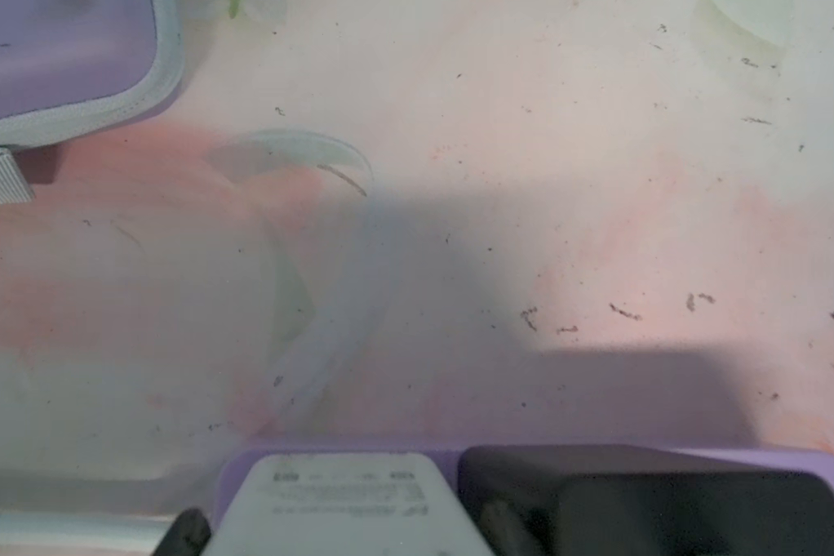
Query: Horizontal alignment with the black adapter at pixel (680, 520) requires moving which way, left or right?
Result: Relative to the end effector, the black adapter at pixel (680, 520) falls on the right.
